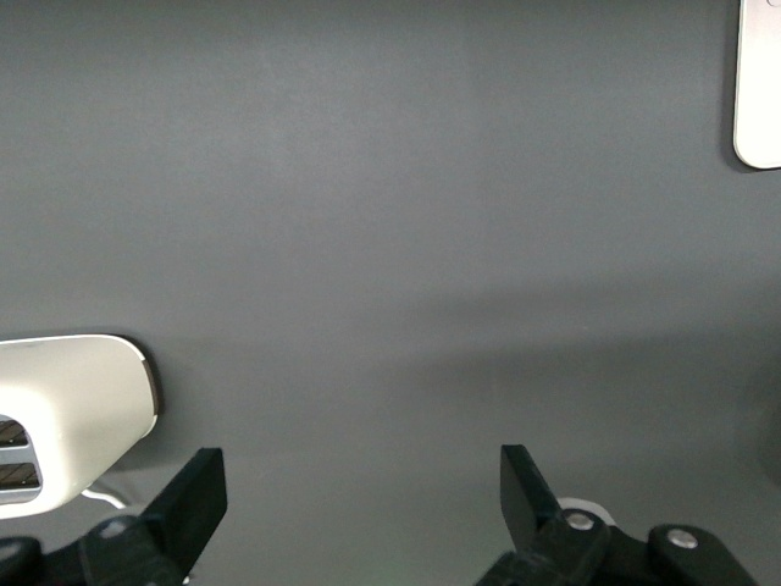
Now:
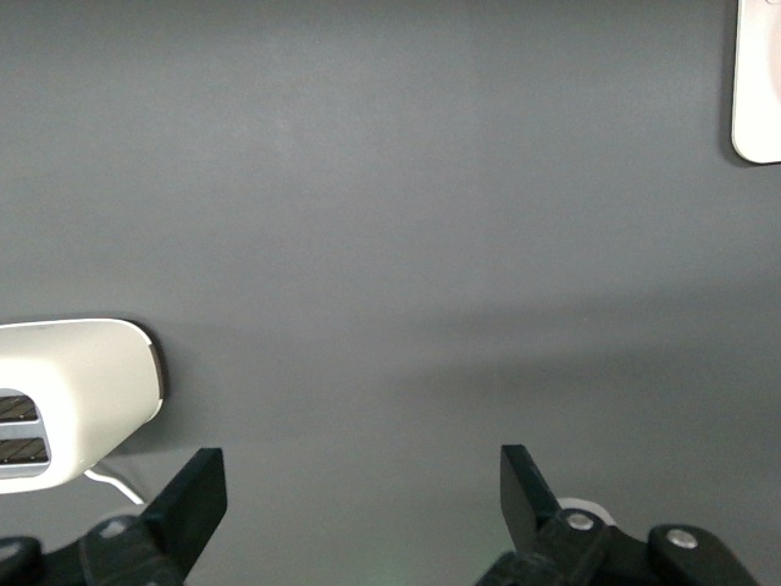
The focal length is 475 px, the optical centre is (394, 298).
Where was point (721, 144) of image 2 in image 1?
[723, 150]
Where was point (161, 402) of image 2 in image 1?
[156, 418]
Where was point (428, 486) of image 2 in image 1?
[428, 497]
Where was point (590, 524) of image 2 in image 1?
on the gripper
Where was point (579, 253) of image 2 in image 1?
[578, 261]
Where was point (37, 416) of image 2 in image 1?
[26, 441]
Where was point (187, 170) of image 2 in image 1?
[177, 181]
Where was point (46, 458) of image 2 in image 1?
[38, 483]
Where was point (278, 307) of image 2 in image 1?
[274, 319]
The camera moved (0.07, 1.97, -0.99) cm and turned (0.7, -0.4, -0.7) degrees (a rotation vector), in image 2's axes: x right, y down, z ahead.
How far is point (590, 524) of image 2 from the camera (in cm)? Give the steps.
Match in image 1: it moves with the camera, so can't triangulate
Estimated depth ≈ 10.3 cm
